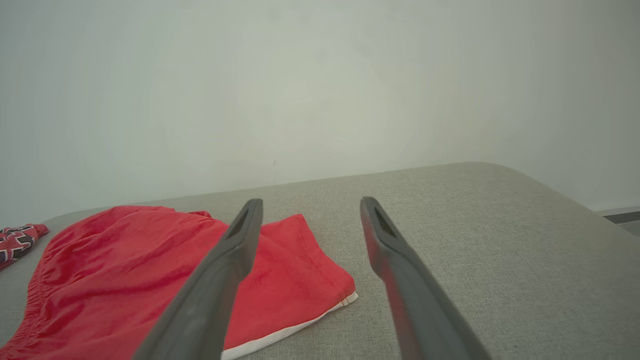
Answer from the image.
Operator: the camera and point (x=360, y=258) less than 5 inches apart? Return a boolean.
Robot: False
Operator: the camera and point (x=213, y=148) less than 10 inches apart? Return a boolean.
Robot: False
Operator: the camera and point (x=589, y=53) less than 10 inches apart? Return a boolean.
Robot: False
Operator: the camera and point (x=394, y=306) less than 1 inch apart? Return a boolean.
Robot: False
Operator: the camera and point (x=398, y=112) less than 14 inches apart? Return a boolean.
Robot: False
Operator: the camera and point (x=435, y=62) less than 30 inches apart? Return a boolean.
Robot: True
